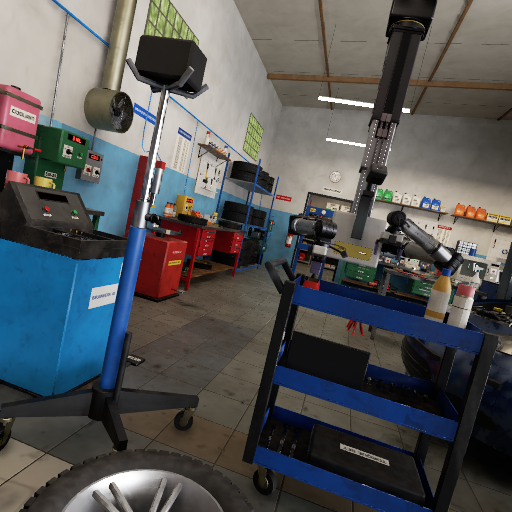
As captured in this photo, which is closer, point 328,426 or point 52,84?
point 328,426

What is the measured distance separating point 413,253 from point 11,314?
203.5cm

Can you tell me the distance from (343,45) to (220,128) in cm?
258.2

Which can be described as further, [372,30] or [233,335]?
[372,30]

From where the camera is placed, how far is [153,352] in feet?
8.57

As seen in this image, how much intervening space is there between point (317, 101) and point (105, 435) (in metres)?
9.09

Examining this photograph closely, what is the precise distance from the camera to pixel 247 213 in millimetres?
6803

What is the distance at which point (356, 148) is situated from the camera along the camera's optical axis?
30.832ft

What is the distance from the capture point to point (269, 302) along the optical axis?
5212mm

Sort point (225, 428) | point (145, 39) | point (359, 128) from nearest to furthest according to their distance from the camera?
point (145, 39), point (225, 428), point (359, 128)

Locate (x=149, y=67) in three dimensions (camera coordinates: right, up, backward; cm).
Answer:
(-41.0, 72.5, -141.9)

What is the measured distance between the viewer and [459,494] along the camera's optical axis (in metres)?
1.78

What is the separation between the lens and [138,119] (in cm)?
402.4

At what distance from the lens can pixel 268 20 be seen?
593.8cm

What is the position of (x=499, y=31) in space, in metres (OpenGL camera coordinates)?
(3.547, 3.270, -5.372)

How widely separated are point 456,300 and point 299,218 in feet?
2.37

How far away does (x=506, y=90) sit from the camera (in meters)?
6.93

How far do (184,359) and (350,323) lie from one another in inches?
119.52

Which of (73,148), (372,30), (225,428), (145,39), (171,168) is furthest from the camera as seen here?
(372,30)

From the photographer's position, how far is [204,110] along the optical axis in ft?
18.02

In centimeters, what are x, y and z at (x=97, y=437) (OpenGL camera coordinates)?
(-68.7, -78.6, -159.8)

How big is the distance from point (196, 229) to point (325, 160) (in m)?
5.87

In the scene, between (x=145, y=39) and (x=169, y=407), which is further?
(x=169, y=407)
